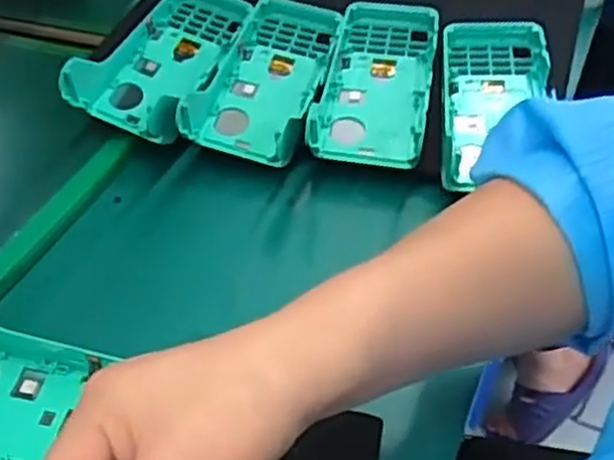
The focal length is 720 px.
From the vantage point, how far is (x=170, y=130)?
514 millimetres

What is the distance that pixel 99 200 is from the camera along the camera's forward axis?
0.518 m

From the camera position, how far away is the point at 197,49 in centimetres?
58.6

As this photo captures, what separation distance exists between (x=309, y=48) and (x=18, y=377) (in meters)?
0.346

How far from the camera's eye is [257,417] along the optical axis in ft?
0.782

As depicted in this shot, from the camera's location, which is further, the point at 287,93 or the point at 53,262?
the point at 287,93

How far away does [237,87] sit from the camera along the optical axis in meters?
0.564

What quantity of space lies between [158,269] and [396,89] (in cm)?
22.6

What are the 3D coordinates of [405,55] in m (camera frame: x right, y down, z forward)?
(0.076, -0.137, 0.586)

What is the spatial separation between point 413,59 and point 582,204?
0.295 meters

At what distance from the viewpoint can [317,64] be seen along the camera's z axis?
576 millimetres

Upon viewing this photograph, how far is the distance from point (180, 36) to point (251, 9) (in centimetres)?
6.1

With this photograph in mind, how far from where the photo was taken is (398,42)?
0.595 metres

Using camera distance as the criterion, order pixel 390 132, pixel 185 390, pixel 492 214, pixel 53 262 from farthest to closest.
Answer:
pixel 390 132 → pixel 53 262 → pixel 492 214 → pixel 185 390

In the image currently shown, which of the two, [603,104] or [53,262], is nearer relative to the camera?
[603,104]

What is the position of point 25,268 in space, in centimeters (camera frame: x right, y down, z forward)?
(-19.1, 2.6, 46.9)

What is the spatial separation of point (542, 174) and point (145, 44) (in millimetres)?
362

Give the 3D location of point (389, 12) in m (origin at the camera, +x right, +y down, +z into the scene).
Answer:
(0.064, -0.172, 0.592)

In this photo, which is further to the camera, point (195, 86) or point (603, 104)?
point (195, 86)

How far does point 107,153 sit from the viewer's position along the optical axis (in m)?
0.527

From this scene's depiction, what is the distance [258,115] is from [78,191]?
0.148 meters

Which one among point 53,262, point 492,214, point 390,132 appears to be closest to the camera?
point 492,214

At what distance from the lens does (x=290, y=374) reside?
247 millimetres
